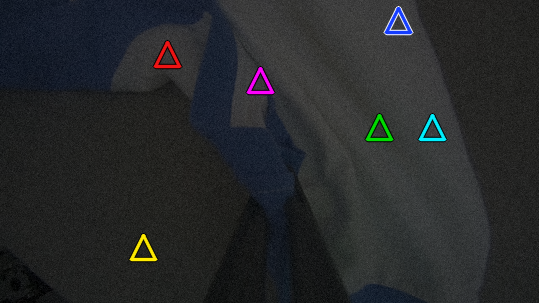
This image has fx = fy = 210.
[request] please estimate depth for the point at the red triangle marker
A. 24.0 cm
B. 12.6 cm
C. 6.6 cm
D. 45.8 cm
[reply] B. 12.6 cm
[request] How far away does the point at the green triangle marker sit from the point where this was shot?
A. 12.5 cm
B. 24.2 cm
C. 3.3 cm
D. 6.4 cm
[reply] A. 12.5 cm
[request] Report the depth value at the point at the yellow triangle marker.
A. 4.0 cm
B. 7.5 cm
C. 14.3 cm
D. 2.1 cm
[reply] C. 14.3 cm
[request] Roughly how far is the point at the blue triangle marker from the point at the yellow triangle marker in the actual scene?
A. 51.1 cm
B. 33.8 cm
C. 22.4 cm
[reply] C. 22.4 cm
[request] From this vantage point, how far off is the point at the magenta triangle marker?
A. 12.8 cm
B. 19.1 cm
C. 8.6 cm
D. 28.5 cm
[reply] A. 12.8 cm
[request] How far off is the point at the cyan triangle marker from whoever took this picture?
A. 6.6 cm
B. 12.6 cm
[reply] B. 12.6 cm
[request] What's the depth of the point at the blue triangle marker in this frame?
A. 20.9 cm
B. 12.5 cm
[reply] B. 12.5 cm
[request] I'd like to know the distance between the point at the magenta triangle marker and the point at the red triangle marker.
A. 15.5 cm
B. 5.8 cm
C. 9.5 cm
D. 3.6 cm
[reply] B. 5.8 cm
